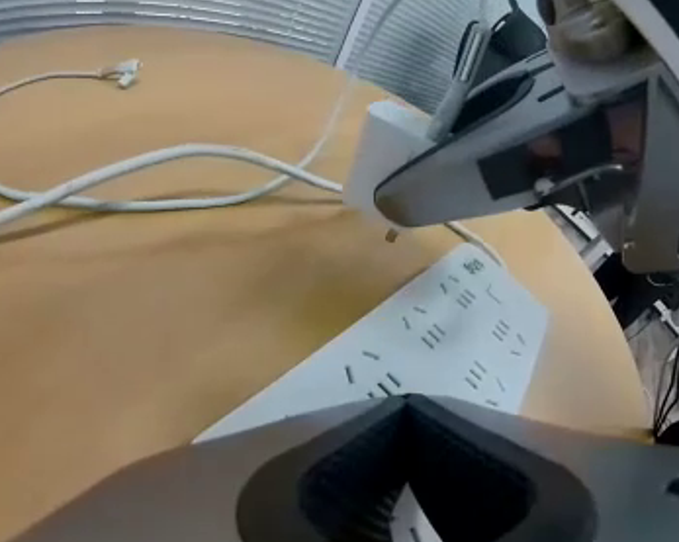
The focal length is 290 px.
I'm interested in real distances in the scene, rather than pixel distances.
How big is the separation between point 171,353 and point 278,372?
48 mm

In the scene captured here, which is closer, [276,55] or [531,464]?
[531,464]

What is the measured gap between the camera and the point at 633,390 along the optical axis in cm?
18.8

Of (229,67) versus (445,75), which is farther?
(445,75)

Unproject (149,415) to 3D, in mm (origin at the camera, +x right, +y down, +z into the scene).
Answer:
(-76, 56, 106)

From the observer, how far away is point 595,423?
154 millimetres

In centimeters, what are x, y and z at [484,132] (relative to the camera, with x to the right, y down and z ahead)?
(5.4, -5.4, 9.7)

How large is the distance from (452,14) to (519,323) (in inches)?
44.35

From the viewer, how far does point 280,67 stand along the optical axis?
1.557ft

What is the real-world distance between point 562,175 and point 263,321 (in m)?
0.149

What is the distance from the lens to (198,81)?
0.326 m

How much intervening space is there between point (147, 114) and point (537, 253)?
0.446 meters

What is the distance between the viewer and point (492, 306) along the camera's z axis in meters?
0.166

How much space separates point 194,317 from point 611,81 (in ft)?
0.614

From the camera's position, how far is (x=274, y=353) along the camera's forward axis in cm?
14.0

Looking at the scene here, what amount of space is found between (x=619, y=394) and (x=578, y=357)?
58 millimetres

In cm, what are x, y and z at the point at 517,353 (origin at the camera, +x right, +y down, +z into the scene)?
(9.9, 4.9, 14.5)

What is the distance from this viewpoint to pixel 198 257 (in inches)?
6.39

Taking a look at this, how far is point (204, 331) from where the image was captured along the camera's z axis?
0.447ft

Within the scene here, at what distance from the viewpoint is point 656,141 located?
0.182 feet

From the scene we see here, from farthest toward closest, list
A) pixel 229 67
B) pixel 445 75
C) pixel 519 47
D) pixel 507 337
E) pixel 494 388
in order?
pixel 445 75, pixel 519 47, pixel 229 67, pixel 507 337, pixel 494 388

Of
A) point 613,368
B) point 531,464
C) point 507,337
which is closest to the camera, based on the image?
point 531,464

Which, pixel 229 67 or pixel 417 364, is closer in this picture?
pixel 417 364
